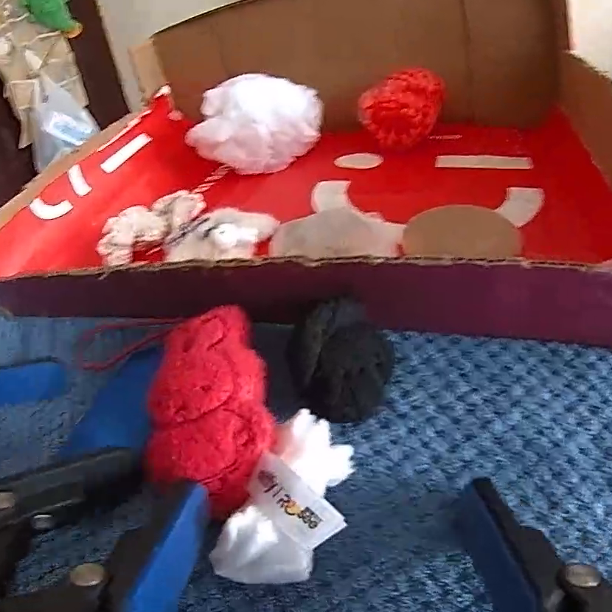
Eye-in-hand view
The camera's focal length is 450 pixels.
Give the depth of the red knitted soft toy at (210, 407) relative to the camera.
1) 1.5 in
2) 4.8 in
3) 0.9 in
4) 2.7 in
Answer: 2)
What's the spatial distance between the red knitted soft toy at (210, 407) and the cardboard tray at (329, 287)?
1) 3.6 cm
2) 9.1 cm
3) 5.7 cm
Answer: 3)
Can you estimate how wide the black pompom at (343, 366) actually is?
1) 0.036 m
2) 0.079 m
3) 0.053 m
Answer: 1)
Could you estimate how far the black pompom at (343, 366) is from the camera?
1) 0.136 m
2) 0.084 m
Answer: 1)
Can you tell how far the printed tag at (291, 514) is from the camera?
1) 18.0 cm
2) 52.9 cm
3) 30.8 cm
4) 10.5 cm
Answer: 4)
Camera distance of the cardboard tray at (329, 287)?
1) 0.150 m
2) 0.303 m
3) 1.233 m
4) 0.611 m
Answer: 1)
